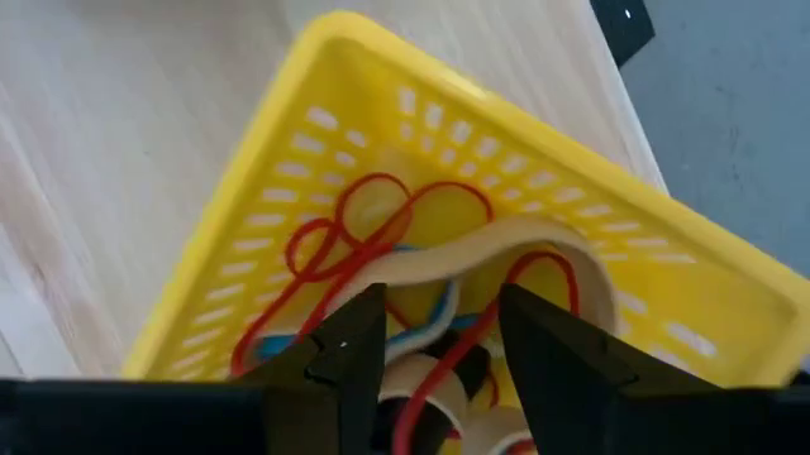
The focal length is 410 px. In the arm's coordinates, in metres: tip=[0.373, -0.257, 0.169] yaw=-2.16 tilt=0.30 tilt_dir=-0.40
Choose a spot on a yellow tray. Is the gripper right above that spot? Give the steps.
Yellow tray: pixel (267, 190)
Going straight down, the gripper lands at: (442, 283)
Offset right in the image: about -0.043 m
Offset up in the image: about 0.029 m
Image right, in the arm's axes = (cos(yaw), sin(yaw)) = (cos(-2.16), sin(-2.16)) = (-0.556, -0.831)
Image up, in the arm's axes = (-sin(yaw), cos(yaw)) = (0.831, -0.556)
Move = offset right * image right + offset up * image up = -0.043 * (-0.556, -0.831) + 0.029 * (0.831, -0.556) = (0.048, 0.020) m
Target = tip + move = (0.373, -0.257) + (0.048, 0.020) = (0.421, -0.237) m
Length of the move = sqrt(0.048^2 + 0.020^2) = 0.052 m
Lined up (within 0.02 m)? 0.052 >= 0.02, so no
